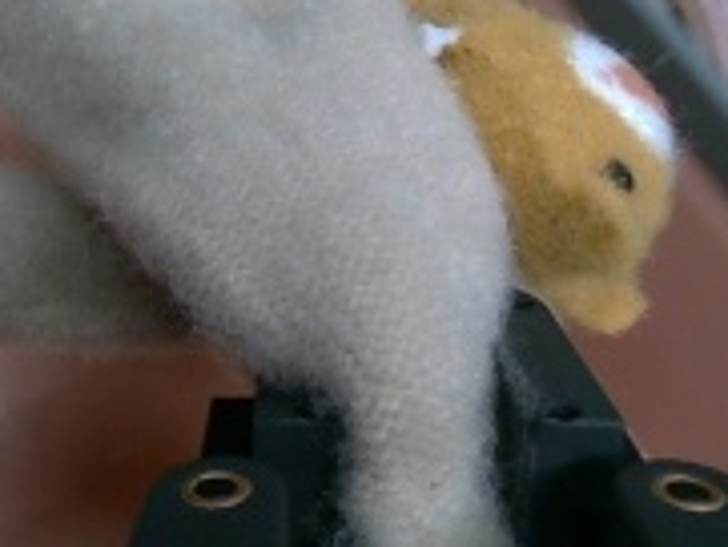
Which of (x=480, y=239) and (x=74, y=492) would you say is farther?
(x=74, y=492)

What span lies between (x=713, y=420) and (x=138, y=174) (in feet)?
0.405

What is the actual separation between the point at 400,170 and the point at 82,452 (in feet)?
0.387

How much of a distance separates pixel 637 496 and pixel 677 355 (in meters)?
0.102

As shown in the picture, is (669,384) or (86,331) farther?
(669,384)

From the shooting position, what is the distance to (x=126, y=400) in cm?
18.2

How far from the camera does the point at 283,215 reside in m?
0.083

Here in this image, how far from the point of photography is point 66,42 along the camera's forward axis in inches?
3.40

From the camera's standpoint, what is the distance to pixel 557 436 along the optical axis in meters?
0.078

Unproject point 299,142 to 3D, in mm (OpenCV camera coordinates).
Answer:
(-6, -13, 85)

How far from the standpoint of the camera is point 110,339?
0.310ft

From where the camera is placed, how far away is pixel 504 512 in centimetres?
8.1

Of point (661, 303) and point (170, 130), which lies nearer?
point (170, 130)

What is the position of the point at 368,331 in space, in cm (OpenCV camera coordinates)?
(0.0, 0.5, 8.1)

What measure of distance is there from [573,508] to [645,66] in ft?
0.321

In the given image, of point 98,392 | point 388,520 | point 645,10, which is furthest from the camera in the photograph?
point 98,392

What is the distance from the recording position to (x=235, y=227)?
0.083 meters

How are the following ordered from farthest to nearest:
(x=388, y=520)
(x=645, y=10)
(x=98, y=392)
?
(x=98, y=392), (x=645, y=10), (x=388, y=520)

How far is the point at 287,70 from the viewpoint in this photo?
0.287 feet

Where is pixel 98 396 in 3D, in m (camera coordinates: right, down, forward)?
(-0.056, 0.026, 0.181)

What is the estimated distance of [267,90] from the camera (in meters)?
0.086

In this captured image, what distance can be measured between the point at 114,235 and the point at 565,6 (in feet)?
0.329

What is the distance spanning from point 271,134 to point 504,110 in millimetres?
28
